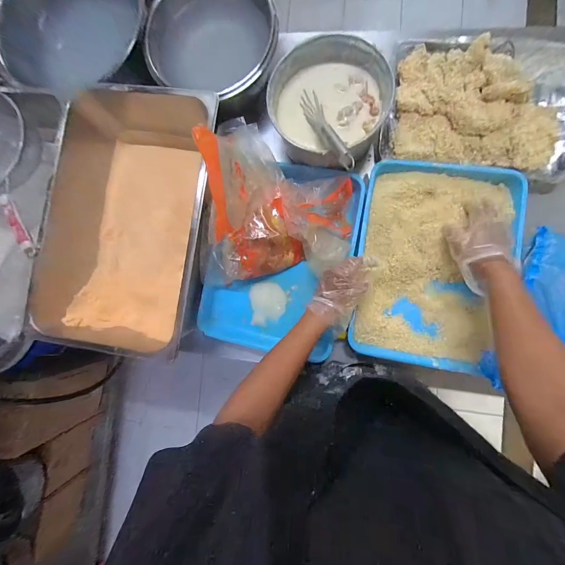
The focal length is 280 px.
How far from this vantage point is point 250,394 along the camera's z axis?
15.98 inches

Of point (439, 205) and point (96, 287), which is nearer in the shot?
point (439, 205)

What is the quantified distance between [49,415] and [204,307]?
1121 mm

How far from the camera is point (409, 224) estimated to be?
588 mm

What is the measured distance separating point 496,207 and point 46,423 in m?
1.731

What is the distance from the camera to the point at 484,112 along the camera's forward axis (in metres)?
0.562

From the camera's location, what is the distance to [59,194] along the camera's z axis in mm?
593

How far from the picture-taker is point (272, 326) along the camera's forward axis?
0.645 metres

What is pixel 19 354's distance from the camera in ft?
3.493

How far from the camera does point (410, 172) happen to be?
60.5 centimetres

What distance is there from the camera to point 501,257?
463 millimetres

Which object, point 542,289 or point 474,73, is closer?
point 542,289

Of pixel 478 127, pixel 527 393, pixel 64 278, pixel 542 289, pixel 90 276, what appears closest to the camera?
pixel 527 393

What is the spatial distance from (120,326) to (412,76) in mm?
862

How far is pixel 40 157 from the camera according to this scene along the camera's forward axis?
632 mm

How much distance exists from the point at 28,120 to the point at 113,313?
45.1 centimetres

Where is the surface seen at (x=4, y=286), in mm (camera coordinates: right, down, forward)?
(-519, 8, 520)

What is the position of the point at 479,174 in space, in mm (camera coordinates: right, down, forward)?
(404, -221, 572)

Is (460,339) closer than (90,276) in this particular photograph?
Yes

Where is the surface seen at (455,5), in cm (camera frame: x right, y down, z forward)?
(87.6, -140.5, 141.1)

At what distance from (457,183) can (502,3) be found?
1592 mm

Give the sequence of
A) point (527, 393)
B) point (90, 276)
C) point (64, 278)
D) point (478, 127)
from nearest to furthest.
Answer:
1. point (527, 393)
2. point (478, 127)
3. point (64, 278)
4. point (90, 276)

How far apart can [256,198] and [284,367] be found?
0.341 m
